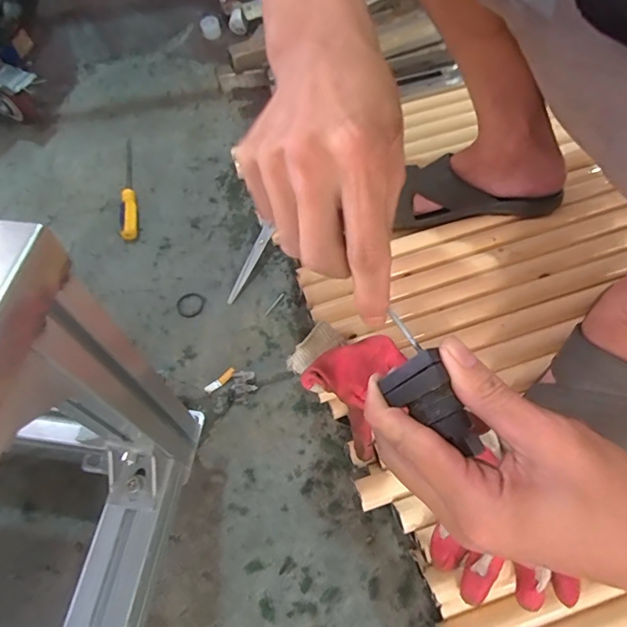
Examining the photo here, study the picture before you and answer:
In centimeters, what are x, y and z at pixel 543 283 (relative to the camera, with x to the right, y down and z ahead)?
(26.0, -3.3, 51.7)

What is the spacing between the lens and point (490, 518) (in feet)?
0.601

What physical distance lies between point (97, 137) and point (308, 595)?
2.401 ft

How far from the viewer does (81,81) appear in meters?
0.832

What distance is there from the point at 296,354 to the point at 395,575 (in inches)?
8.91

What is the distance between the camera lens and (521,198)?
1.791ft

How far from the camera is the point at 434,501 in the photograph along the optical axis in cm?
20.8

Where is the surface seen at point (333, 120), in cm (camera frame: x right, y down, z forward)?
(0.8, -8.1, 19.3)

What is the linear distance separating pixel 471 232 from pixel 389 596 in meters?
0.398

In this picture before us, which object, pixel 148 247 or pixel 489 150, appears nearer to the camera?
pixel 489 150

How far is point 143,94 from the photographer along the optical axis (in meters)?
0.818

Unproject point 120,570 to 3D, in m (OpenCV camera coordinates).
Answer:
(-0.133, 0.177, 0.315)

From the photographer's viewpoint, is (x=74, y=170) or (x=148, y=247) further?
(x=74, y=170)

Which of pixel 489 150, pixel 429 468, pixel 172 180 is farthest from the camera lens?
pixel 172 180

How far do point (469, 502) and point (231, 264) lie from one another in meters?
0.479

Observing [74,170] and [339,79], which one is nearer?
[339,79]

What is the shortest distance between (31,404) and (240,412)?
324 millimetres

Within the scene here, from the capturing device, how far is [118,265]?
2.097 feet

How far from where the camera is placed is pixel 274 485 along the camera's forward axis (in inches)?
18.26

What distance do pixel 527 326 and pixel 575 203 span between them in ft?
0.629

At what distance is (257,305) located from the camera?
0.586 metres

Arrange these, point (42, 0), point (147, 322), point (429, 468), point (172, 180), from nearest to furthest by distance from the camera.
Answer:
point (429, 468)
point (147, 322)
point (172, 180)
point (42, 0)

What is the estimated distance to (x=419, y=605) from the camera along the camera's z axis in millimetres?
409
